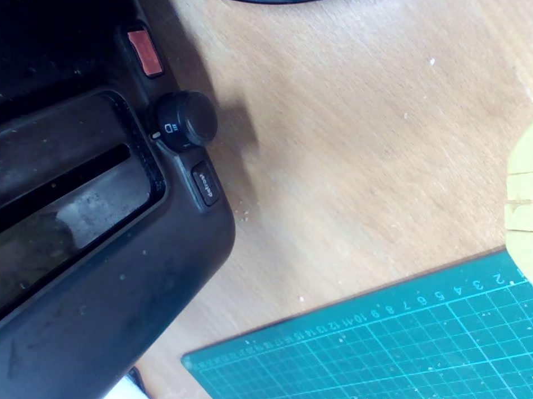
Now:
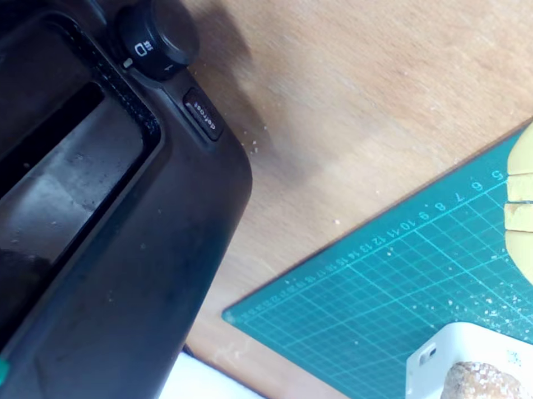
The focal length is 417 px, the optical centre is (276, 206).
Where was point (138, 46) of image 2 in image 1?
[167, 125]
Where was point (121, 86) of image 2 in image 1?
[145, 151]
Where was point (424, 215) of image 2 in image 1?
[375, 313]
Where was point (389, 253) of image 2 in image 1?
[341, 340]
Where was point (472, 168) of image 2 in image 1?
[419, 283]
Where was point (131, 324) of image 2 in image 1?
[92, 338]
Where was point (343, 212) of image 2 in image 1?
[308, 291]
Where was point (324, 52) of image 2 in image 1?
[315, 159]
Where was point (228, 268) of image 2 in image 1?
[198, 315]
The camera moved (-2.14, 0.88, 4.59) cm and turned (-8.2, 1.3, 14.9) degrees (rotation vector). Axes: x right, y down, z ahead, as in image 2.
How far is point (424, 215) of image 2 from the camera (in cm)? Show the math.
Same point in image 1: (375, 313)
Lens distortion: small
Corrected for the turn = (375, 313) rotated by (8.2, -1.3, -14.9) degrees = (379, 225)
Disparity in x = 379 - 424 = -45 px
Pixels from centre = 379 - 276 = 103 px
Depth = (focal length × move right - pixels from centre × move ahead) / disparity = (417 × (-2.14) - 103 × 4.59) / (-45) = (-892.38 - 472.77) / (-45) = -1365.15 / (-45) = 30.3 cm
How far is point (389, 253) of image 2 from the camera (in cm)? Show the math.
Same point in image 1: (341, 340)
Lens distortion: small
Corrected for the turn = (341, 340) rotated by (8.2, -1.3, -14.9) degrees = (353, 258)
Disparity in x = 353 - 389 = -36 px
Pixels from centre = 353 - 276 = 77 px
Depth = (focal length × move right - pixels from centre × move ahead) / disparity = (417 × (-2.14) - 77 × 4.59) / (-36) = (-892.38 - 353.43) / (-36) = -1245.81 / (-36) = 34.6 cm
